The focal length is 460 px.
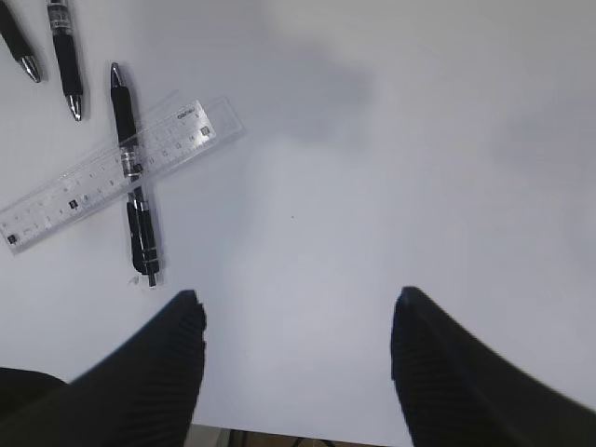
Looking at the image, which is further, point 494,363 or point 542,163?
point 542,163

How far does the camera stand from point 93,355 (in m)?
0.320

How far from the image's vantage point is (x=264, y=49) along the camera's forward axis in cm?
30.4

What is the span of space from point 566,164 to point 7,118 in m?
0.376

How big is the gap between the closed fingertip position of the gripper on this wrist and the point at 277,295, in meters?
0.203

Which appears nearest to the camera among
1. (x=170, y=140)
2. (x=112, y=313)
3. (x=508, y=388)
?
(x=508, y=388)

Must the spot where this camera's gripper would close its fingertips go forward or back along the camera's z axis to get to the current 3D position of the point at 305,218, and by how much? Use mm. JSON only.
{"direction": "forward", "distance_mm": 194}

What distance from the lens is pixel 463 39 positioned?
0.307 metres

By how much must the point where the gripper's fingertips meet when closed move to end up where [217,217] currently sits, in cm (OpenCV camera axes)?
(-5.5, -1.7, 19.2)

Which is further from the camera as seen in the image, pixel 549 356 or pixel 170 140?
pixel 549 356

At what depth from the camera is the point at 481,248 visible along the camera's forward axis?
0.321 metres

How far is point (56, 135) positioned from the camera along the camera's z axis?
0.999ft

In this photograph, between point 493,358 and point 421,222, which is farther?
point 421,222

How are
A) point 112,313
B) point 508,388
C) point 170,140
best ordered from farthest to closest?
1. point 112,313
2. point 170,140
3. point 508,388

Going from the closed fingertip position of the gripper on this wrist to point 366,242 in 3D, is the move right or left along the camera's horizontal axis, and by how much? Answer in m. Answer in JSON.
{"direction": "right", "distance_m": 0.048}

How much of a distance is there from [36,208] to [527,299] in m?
0.341

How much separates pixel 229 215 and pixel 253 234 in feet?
0.069

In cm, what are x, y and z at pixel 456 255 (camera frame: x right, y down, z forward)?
(11.0, 3.5, 32.1)

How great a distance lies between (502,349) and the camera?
328mm

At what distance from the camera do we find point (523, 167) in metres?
0.316

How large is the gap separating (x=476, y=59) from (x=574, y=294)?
179mm

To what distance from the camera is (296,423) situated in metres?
0.329

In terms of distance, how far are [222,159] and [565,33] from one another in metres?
0.246

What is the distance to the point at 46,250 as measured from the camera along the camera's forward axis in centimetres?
31.2

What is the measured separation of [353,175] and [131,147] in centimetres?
14.7

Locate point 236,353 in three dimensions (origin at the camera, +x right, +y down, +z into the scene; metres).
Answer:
(-0.045, 0.104, 0.323)

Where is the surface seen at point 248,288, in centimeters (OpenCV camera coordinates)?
(-3.6, 5.8, 31.9)
